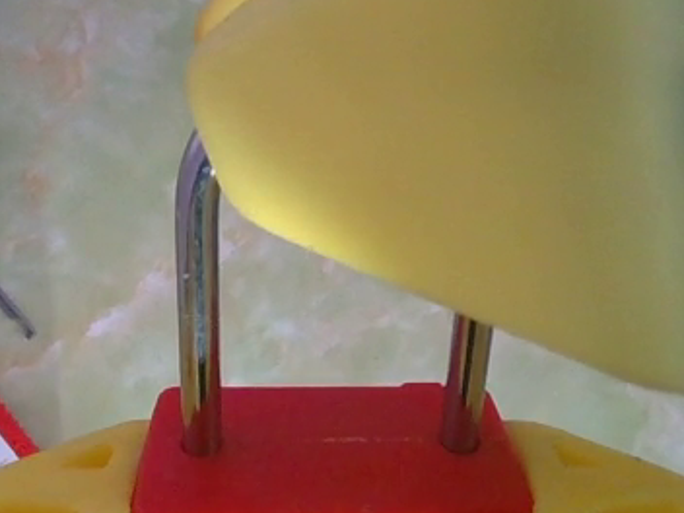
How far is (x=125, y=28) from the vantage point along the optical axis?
303 millimetres

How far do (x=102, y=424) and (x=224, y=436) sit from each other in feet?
0.688

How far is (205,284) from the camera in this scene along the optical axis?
0.073 metres

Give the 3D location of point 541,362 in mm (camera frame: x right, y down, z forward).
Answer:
(88, 46, 346)

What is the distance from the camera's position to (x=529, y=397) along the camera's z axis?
1.117 ft

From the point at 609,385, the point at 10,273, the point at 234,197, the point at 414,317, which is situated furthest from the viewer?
the point at 609,385

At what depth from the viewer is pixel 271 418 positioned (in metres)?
0.084

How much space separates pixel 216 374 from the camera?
78mm

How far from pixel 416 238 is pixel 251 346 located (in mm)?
254

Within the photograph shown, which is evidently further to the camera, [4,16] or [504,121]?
[4,16]

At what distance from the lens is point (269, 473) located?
0.252 feet

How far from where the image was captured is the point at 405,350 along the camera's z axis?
12.72 inches

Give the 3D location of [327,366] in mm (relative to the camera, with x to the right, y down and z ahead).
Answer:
(-6, 43, 309)

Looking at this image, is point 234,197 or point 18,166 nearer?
point 234,197

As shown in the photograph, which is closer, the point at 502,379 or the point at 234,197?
the point at 234,197

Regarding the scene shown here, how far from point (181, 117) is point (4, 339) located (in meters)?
0.108

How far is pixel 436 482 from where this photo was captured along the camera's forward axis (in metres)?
0.077

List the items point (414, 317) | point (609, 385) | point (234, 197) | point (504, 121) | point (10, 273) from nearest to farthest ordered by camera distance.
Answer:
point (504, 121), point (234, 197), point (10, 273), point (414, 317), point (609, 385)

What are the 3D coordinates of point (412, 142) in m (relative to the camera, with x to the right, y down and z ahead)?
(0.004, -0.007, 0.045)

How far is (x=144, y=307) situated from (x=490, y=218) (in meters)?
0.256

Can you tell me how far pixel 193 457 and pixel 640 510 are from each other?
43 mm

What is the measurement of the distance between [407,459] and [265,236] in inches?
9.23

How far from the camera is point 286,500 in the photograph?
74 mm
